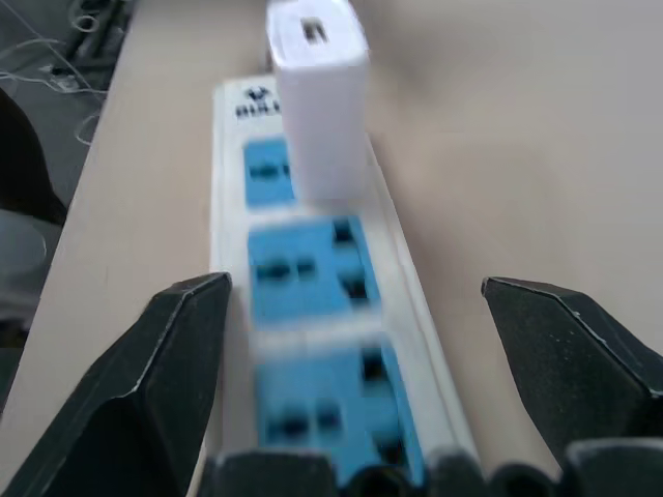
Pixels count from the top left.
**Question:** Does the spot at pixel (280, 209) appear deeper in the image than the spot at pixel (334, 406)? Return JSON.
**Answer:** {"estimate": true}

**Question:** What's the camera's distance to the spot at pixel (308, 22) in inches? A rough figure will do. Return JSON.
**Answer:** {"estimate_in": 5}

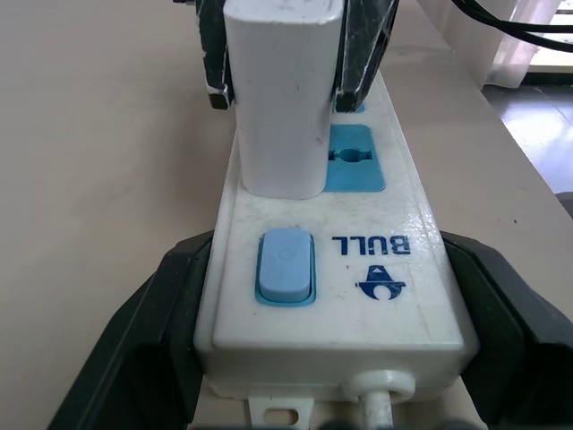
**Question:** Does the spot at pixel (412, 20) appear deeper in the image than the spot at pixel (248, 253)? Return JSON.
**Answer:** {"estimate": true}

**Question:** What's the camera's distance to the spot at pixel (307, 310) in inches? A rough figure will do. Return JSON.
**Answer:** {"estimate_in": 3}

